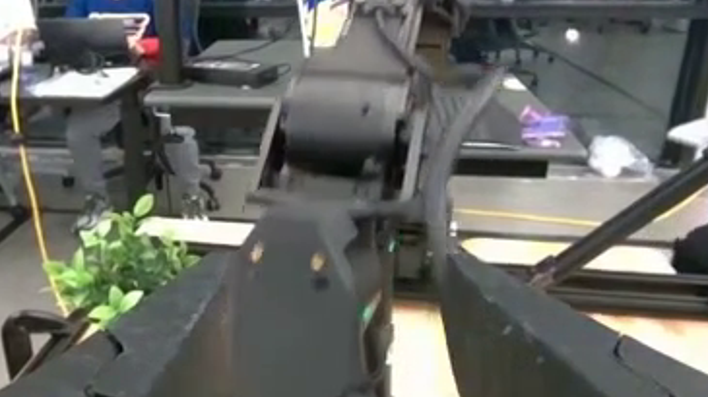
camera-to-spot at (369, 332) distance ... 0.9 feet
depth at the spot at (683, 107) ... 12.4 feet
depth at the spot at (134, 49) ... 7.1 feet
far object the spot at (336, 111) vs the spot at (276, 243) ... the spot at (336, 111)
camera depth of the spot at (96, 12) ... 7.8 feet
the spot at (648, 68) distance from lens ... 12.1 feet
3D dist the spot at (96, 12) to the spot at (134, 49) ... 1.2 feet
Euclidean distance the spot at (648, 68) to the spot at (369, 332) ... 12.6 feet
